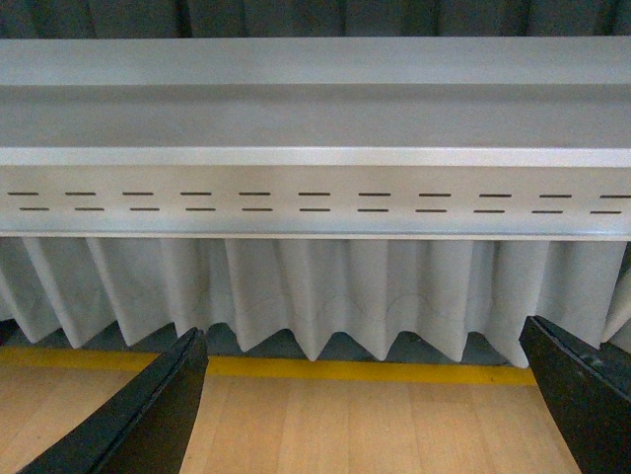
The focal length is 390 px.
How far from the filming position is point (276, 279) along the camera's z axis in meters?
0.828

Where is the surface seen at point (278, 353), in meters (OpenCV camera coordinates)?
(-0.080, 0.239, 0.843)

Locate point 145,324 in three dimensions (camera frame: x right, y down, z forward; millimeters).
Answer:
(-333, 161, 763)

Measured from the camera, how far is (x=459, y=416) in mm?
723

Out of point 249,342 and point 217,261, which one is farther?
point 217,261

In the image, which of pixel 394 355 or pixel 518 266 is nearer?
pixel 518 266

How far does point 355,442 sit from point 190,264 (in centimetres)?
45.7

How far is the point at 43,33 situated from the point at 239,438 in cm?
72.1

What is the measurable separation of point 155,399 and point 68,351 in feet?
3.095

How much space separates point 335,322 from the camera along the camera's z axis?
744mm

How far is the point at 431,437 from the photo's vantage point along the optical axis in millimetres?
693

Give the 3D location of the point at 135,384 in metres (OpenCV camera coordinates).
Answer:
(-0.035, 0.028, 0.076)

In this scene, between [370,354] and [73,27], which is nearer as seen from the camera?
[73,27]

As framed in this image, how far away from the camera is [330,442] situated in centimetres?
68.7

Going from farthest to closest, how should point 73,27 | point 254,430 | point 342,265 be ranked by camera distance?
point 342,265 → point 254,430 → point 73,27

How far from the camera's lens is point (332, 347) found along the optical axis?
0.845 metres

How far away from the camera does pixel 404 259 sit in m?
0.787

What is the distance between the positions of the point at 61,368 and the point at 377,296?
668 mm

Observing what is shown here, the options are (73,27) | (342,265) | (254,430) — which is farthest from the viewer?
(342,265)

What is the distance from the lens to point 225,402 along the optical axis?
0.752 metres

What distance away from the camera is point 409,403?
746 mm

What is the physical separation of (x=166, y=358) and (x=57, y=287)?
865 mm

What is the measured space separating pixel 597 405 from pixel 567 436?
0.047ft
